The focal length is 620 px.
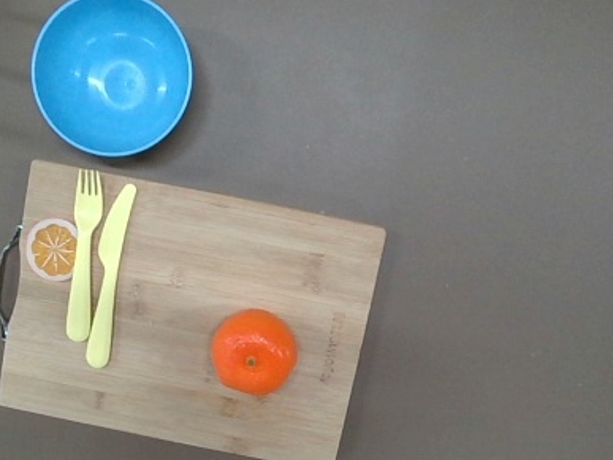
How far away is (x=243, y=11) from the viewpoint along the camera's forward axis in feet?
1.85

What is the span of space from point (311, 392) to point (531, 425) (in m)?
0.22

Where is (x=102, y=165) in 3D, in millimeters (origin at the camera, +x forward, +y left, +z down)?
(564, 191, -60)

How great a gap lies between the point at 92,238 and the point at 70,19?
190 millimetres

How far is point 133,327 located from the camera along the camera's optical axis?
0.56m

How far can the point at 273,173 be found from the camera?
57.5cm

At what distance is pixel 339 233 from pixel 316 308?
72 mm

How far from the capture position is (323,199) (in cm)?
57.9

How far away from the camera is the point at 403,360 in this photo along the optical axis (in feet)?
1.94

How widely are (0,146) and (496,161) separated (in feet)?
1.52

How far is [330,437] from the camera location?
0.58m

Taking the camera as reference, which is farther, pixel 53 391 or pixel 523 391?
pixel 523 391

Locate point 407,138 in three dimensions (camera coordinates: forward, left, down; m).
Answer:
(0.581, -0.092, -0.083)

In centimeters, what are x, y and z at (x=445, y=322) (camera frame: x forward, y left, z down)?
(59.2, -13.2, 8.9)

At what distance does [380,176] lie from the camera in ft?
1.91

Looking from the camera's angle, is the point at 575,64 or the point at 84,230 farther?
the point at 575,64

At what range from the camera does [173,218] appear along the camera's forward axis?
559 millimetres

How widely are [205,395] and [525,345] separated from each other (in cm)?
30.9

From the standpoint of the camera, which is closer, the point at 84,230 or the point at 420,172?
the point at 84,230

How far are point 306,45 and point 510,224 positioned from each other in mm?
252

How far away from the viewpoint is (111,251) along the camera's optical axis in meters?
0.55
